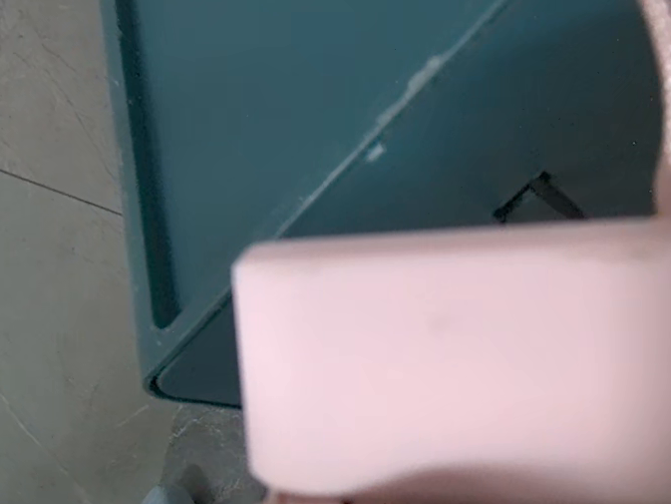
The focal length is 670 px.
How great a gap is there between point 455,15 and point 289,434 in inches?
3.18

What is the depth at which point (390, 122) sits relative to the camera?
4.94 inches

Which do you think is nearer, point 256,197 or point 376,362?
point 376,362

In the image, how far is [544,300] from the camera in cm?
5.3

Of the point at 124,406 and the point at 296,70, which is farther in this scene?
the point at 124,406

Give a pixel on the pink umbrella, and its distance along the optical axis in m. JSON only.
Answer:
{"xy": [490, 357], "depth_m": 0.054}

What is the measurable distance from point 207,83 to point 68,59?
19.95 inches

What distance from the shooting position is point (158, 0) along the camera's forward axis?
0.732 ft

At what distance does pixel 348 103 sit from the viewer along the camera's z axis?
0.458 ft

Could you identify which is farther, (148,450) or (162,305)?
(148,450)

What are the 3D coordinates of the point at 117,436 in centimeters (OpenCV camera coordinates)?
(-19.0, 16.1, 66.0)

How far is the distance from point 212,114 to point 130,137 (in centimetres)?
3.6

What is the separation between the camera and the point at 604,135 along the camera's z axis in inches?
5.29

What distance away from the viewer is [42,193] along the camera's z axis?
0.637 m

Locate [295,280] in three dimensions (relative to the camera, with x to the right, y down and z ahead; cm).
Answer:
(-0.3, 0.3, 6.4)

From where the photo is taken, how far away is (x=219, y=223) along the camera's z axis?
166 millimetres

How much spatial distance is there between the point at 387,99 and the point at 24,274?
560 mm

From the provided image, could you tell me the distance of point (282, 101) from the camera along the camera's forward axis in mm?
158
